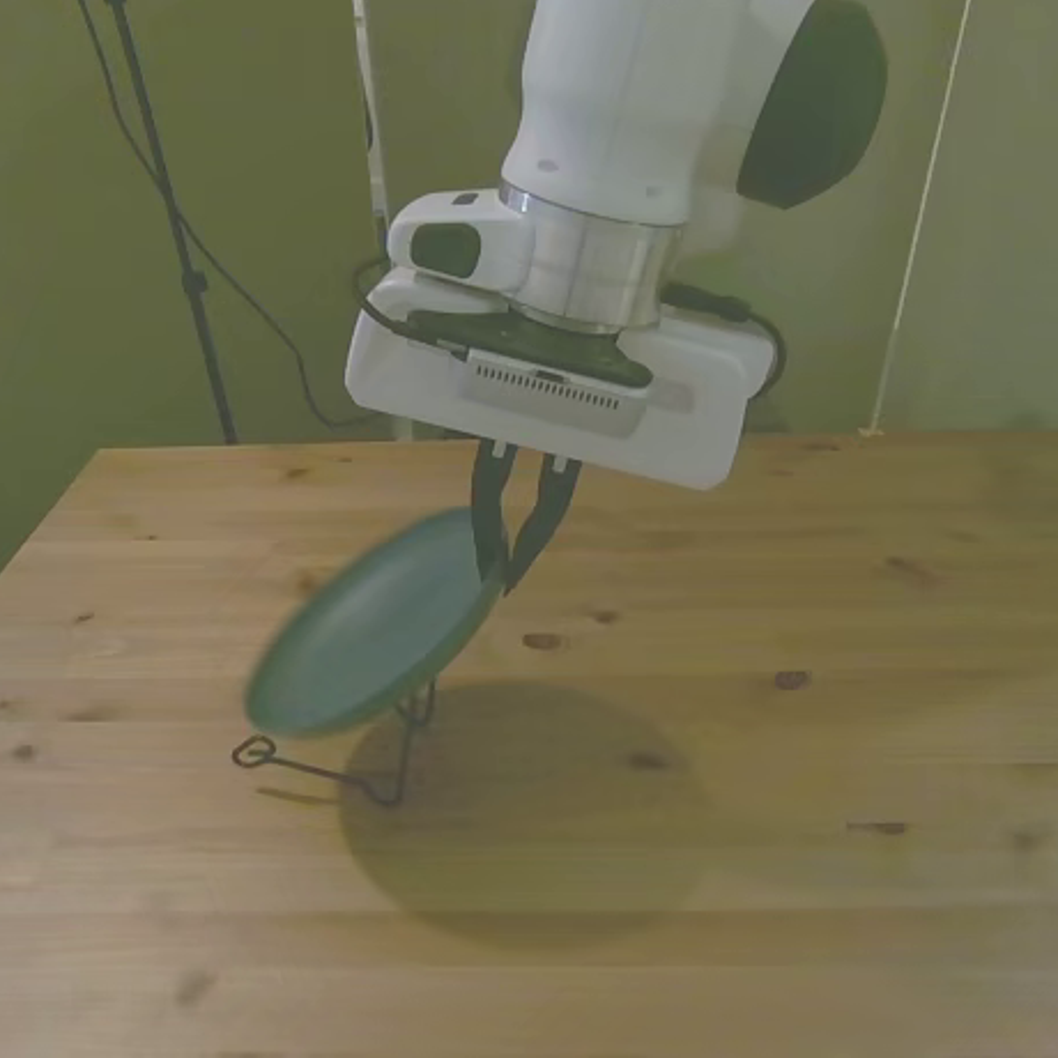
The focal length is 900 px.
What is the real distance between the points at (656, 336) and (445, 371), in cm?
10.4
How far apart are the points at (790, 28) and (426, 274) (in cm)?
20.3
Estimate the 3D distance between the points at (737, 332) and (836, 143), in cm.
10.1
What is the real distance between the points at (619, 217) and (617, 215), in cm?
0.1
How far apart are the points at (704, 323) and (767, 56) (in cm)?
12.4
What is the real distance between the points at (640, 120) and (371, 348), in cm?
16.4
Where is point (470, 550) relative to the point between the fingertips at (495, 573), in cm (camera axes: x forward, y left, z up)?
-1.8, 1.4, 1.4
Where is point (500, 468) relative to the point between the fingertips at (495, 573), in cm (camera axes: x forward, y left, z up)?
-4.4, -0.3, 5.9
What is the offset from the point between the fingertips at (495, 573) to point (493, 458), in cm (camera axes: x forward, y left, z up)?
-4.6, 0.1, 6.4
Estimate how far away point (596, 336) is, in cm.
41.8
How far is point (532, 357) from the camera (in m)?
0.438
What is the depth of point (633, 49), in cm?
34.5
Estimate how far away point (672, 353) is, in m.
0.425
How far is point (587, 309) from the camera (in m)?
0.397
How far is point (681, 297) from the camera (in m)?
0.425
